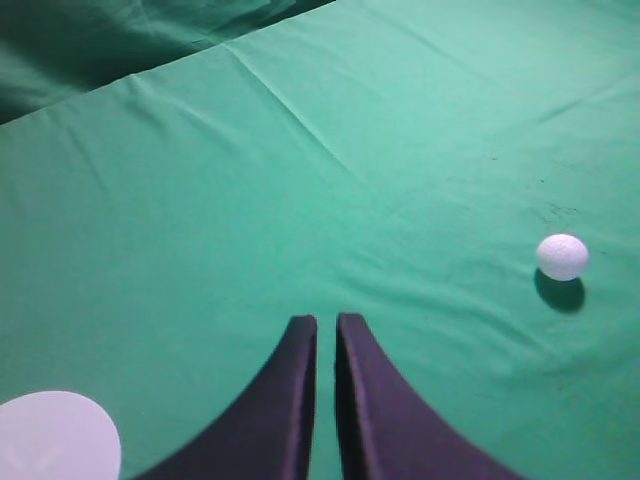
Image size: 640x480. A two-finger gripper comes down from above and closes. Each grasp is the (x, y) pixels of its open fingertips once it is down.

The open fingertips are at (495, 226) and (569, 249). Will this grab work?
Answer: No

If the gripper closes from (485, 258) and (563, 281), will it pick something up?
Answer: No

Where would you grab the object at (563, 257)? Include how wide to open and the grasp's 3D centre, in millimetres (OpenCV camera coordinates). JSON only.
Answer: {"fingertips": [[508, 258], [609, 269]], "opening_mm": 83, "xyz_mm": [207, 35, 432]}

